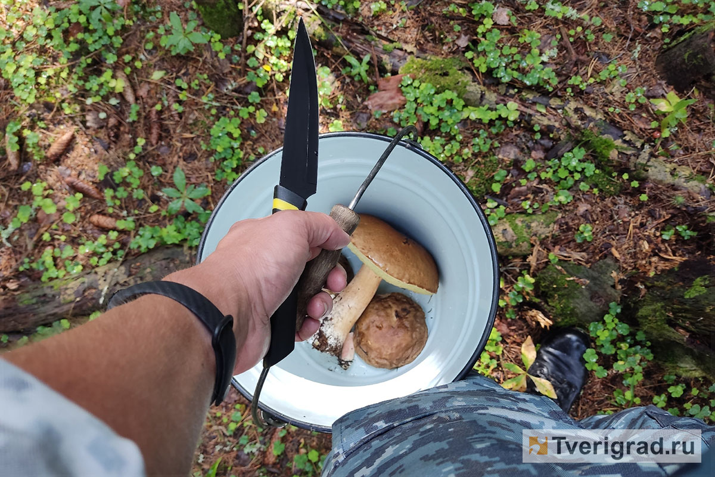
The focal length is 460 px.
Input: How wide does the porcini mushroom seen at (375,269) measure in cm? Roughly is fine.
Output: Approximately 11 cm
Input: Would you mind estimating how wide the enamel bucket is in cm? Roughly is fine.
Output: Approximately 35 cm
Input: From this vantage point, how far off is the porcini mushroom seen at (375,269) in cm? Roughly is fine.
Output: Approximately 51 cm
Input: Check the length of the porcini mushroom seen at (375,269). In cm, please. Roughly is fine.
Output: Approximately 17 cm
